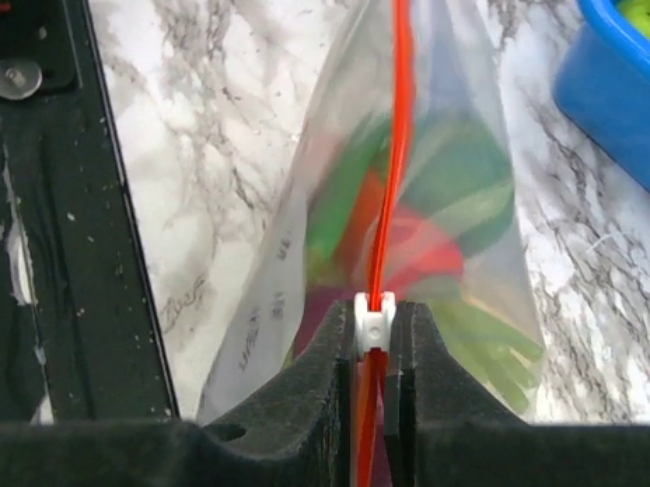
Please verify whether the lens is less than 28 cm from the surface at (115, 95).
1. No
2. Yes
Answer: 1.
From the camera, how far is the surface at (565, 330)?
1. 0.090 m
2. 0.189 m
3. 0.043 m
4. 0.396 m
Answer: 4.
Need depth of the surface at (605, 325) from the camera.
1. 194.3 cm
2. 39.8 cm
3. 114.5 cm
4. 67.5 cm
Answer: 2.
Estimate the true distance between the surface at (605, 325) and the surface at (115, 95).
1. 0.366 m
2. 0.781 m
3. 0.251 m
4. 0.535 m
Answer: 1.
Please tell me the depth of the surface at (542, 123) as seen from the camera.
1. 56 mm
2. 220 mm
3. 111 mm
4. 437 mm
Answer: 4.
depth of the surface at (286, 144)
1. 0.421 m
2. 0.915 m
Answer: 1.
